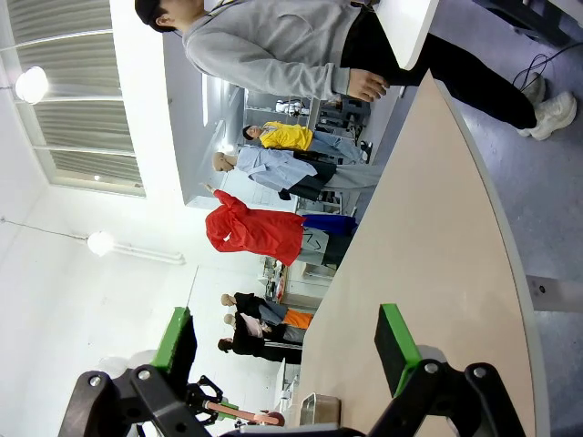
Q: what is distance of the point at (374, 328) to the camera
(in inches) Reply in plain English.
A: The estimated depth of the point at (374, 328) from the camera is 20.6 inches.
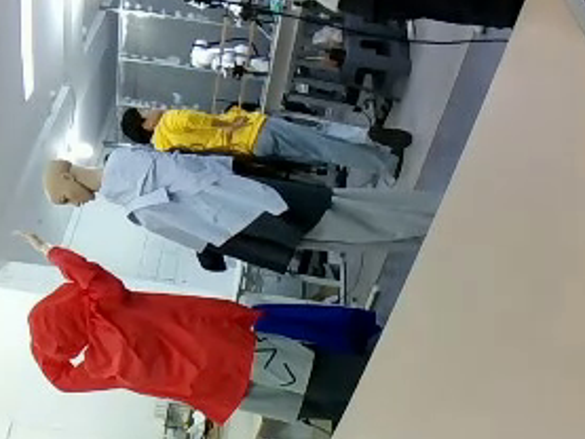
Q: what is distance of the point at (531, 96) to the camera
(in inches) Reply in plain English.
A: The estimated depth of the point at (531, 96) from the camera is 18.8 inches.
